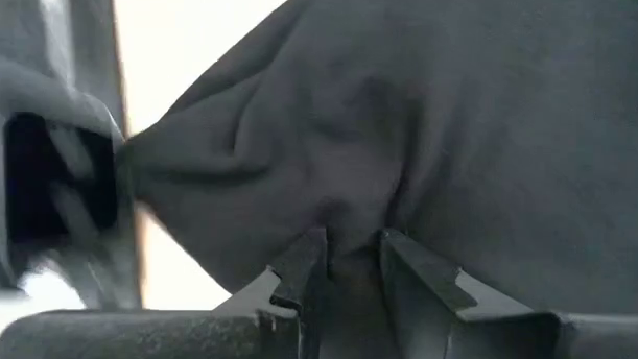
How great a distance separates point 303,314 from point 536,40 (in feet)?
0.404

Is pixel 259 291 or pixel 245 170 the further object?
pixel 245 170

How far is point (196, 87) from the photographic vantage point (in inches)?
4.82

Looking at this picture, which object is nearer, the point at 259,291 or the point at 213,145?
the point at 259,291

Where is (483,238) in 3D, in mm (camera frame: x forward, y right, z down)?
(113, 56, 20)

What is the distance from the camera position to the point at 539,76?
0.389 ft

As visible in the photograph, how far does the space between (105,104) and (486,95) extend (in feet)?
0.440

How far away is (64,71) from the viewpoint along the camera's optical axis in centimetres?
11.5

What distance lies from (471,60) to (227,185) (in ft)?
0.317

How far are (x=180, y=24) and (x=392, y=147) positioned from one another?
89 mm

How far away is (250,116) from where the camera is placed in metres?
0.119

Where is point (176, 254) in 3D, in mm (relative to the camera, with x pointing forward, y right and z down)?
(120, -51, 27)

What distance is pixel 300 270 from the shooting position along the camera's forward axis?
0.072 m

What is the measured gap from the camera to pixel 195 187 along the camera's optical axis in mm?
119

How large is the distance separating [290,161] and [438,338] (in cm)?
7.3

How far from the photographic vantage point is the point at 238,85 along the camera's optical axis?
0.123 m

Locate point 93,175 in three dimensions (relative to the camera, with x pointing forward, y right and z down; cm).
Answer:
(11.6, -7.8, -0.1)

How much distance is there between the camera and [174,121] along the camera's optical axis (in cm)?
11.9

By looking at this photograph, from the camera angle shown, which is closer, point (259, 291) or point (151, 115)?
point (259, 291)

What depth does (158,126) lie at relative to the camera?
0.388ft

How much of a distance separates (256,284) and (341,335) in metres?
0.052
